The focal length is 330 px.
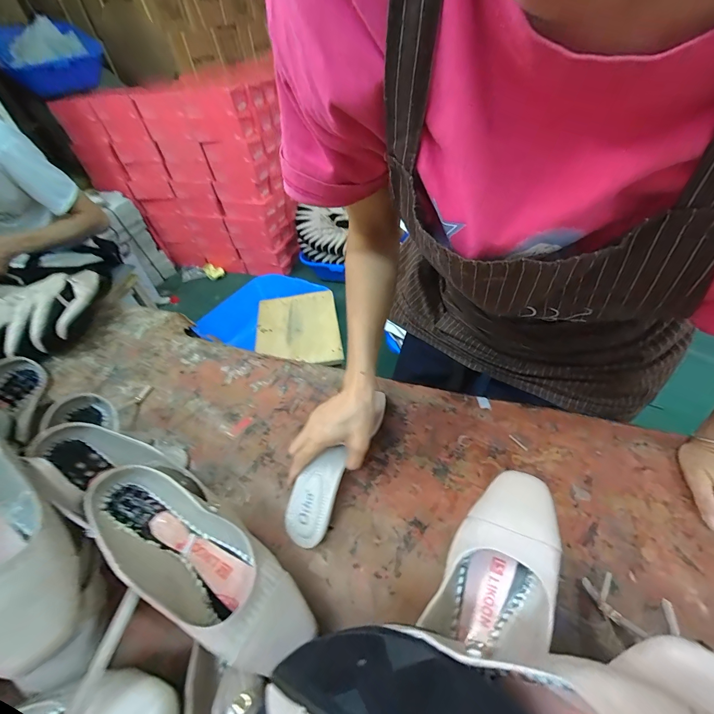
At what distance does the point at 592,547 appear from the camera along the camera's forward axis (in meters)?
0.362

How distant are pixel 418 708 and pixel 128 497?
323 mm

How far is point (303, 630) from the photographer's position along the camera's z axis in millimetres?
293

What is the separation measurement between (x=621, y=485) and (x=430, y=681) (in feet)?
1.191

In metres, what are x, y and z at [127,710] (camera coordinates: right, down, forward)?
(-0.173, 0.266, 0.247)

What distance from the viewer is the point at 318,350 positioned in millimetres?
905

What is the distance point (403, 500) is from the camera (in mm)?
415

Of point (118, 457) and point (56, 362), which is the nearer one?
point (118, 457)

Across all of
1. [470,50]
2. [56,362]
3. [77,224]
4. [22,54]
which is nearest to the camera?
[470,50]

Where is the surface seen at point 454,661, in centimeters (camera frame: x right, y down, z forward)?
(5.8, 18.0, 19.3)

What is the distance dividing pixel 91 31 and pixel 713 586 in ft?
9.328

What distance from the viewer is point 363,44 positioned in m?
0.179

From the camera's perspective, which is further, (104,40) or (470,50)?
(104,40)

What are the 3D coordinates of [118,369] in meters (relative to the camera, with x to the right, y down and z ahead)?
(-0.447, 0.023, 0.614)

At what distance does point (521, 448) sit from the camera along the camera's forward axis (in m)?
0.448

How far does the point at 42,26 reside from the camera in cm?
139.2

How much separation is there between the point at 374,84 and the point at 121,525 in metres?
0.421

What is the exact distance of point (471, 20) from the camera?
0.151 metres

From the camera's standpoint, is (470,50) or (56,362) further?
(56,362)

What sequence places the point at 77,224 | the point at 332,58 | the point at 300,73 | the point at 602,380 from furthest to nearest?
the point at 77,224, the point at 602,380, the point at 300,73, the point at 332,58

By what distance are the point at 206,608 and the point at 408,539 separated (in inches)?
8.47

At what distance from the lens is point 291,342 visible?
0.935 meters

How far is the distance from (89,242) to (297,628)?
1381mm
